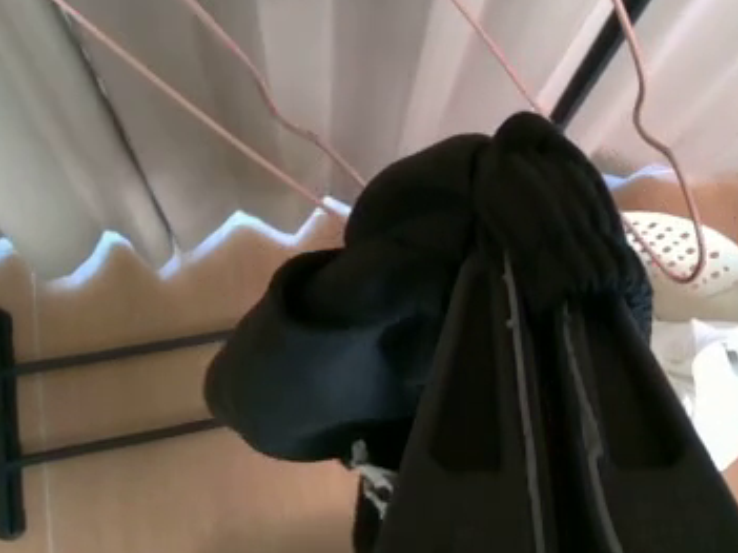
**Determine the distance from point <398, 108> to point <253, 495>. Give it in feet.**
about 2.5 feet

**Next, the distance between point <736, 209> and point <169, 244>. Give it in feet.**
about 4.5 feet

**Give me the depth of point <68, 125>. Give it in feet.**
about 3.5 feet

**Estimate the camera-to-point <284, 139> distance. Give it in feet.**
about 4.1 feet

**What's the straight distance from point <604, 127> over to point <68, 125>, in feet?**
about 3.2 feet

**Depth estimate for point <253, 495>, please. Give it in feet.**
about 4.4 feet

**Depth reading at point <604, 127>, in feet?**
about 4.5 feet

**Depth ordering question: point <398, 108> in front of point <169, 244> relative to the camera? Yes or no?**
yes

